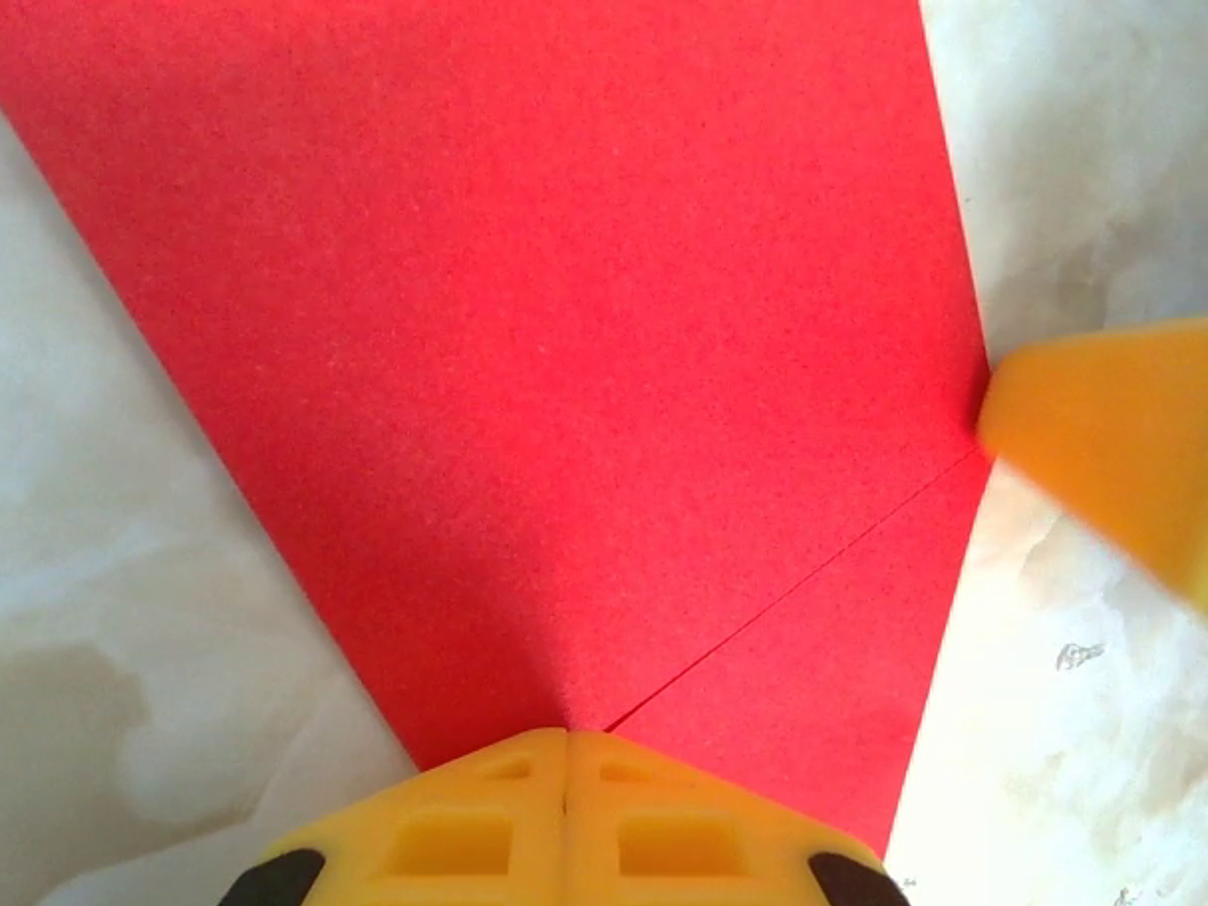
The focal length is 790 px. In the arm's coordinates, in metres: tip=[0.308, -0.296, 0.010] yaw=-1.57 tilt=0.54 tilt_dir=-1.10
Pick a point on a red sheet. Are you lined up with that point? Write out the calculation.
Red sheet: at (561, 316)
Spot straight below the gripper: (563, 765)
Error right in the picture ≈ -0.001 m
Error up in the picture ≈ 0.053 m
Picture right, in the arm's axes = (cos(yaw), sin(yaw)) = (cos(-1.57), sin(-1.57)) = (0.001, -1.000)
Picture up, in the arm's axes = (-sin(yaw), cos(yaw)) = (1.000, 0.001)
Move = error right · picture right + error up · picture up = -0.001 · (0.001, -1.000) + 0.053 · (1.000, 0.001) = (0.053, 0.001) m
New position = tip + move = (0.308, -0.296) + (0.053, 0.001) = (0.361, -0.295) m
Length of the move = √(0.053² + 0.001²) = 0.053 m
Lined up (within 0.02 m)? 0.053 ≥ 0.02, so no
